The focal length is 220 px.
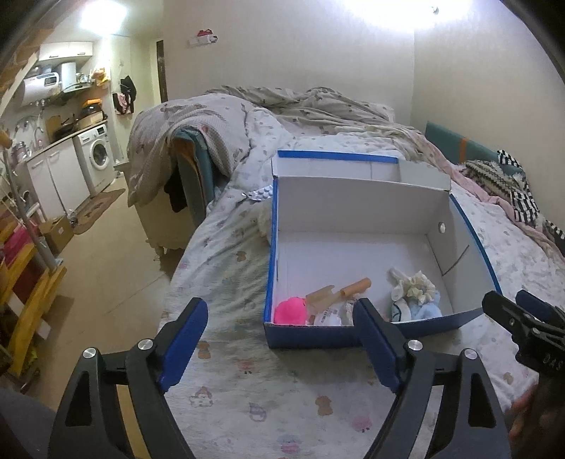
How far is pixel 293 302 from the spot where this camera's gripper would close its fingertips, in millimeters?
159

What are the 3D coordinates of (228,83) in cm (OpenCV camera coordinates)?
(-39.4, -119.5, 130.5)

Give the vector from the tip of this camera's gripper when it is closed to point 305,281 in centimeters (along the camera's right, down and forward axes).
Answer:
(4.1, 3.2, 21.4)

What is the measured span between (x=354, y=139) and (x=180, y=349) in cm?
116.1

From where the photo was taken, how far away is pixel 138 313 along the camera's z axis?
0.811 m

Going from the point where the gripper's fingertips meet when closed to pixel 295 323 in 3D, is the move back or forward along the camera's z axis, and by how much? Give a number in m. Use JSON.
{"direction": "forward", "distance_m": 0.152}

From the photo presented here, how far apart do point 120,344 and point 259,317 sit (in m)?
0.836

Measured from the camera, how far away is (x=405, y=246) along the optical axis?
0.384m

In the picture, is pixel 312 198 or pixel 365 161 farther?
pixel 365 161

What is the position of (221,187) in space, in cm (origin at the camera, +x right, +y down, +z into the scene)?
(-18.1, -16.5, 64.5)

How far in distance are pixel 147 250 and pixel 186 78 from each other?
1.336 metres

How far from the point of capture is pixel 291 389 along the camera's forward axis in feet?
0.739

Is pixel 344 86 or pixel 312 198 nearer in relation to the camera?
pixel 312 198

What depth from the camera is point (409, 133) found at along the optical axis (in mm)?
948

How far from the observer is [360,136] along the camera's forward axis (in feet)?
3.363

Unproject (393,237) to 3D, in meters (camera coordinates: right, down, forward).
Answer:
(0.229, -0.005, 0.400)

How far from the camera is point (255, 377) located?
23.8 centimetres

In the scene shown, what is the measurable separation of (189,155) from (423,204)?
0.554 metres

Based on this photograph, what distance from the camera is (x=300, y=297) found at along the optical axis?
0.327m

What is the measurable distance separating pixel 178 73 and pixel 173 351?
1.929 metres

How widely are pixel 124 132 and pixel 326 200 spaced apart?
3294 millimetres

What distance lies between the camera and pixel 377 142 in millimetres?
947

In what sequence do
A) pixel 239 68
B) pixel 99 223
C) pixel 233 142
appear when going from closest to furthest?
pixel 233 142 → pixel 239 68 → pixel 99 223

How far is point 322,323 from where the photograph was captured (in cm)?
28.6

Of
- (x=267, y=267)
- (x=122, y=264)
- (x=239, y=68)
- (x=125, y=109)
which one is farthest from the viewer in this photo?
(x=125, y=109)

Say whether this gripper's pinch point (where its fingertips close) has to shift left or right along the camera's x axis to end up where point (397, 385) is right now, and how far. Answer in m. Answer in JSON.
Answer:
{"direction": "right", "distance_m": 0.042}
